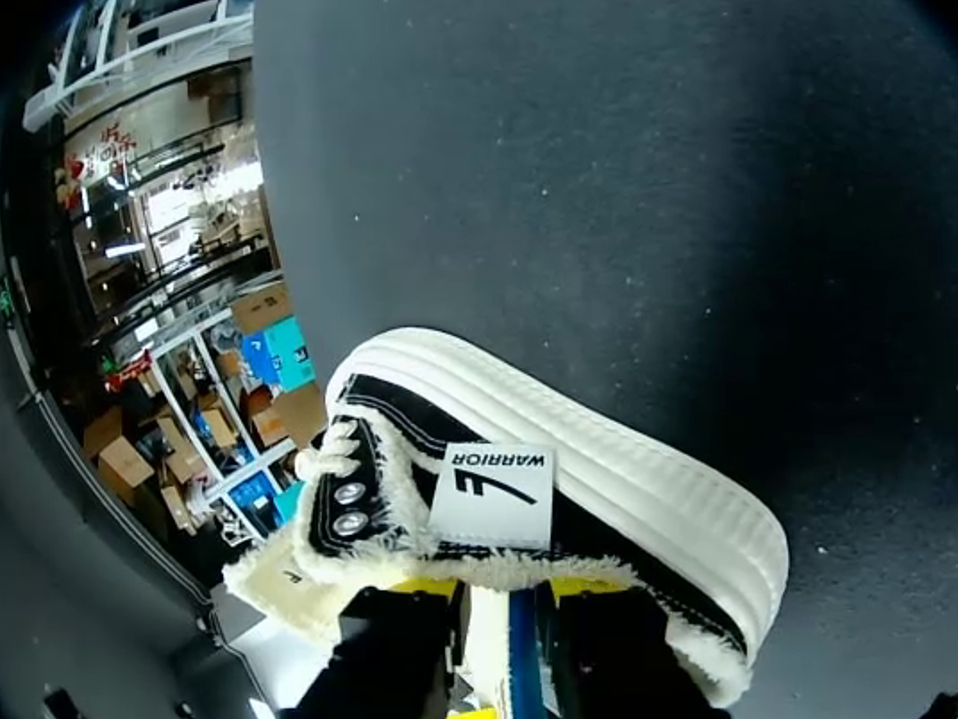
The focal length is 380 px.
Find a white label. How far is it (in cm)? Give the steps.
Position in the image: (492, 496)
Edge pixels: (434, 493), (552, 499)
Size in the image = √((552 - 434)² + (499 - 493)²) = 118 px
True size ≈ 3.4 cm
Depth = focal length · true size / size in the image = 380 · 3.4 / 118 = 10.9 cm
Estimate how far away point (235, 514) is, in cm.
244.9
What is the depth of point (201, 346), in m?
1.769
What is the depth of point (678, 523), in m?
0.089
